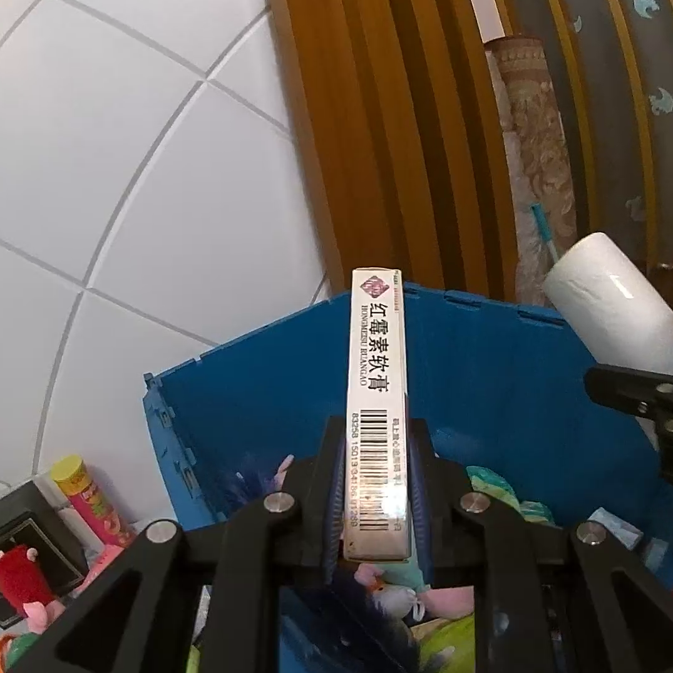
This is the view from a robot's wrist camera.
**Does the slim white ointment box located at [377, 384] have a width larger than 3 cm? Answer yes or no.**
no

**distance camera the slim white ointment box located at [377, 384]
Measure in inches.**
5

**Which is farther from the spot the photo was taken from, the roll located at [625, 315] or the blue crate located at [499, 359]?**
blue crate

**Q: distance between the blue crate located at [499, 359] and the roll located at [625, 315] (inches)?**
13

